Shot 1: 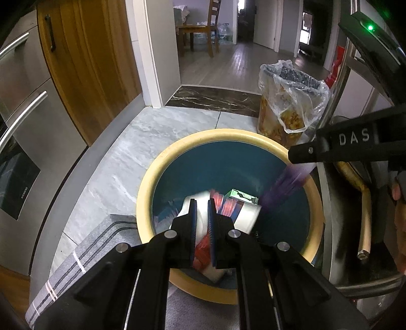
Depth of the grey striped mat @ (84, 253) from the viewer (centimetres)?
16.4

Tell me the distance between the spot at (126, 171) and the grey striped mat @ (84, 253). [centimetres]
41.2

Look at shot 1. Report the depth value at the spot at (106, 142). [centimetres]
58.8

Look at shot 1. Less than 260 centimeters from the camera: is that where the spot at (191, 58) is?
yes

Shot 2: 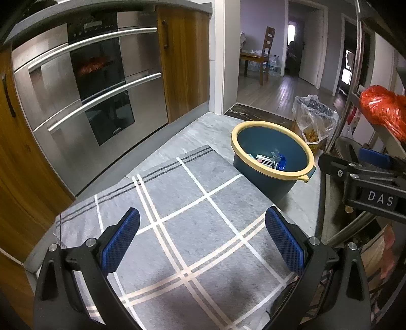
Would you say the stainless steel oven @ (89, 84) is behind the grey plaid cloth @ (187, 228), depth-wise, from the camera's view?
yes

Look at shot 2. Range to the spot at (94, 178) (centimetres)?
52.8

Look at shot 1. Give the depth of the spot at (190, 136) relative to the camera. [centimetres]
25.1

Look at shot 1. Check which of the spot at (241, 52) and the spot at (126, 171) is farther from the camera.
spot at (241, 52)

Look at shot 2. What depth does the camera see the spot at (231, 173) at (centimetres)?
37.8

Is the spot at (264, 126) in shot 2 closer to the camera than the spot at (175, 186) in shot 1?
no

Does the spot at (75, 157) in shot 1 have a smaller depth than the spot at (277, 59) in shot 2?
yes

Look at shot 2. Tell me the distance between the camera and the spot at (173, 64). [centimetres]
63.6

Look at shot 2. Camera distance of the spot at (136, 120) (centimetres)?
61.8

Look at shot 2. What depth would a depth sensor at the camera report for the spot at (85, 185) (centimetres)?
49.6

